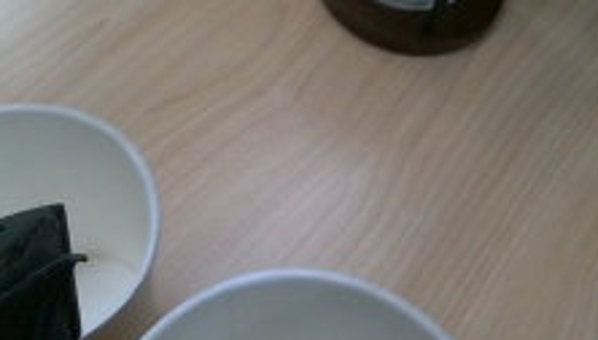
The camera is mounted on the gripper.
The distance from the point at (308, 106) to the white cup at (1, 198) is 15.1 cm.
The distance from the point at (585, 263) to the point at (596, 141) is 7.2 cm.
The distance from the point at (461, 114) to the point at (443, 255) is 8.1 cm.
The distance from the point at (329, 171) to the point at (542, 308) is 11.2 cm.
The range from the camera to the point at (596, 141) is 30.2 cm.
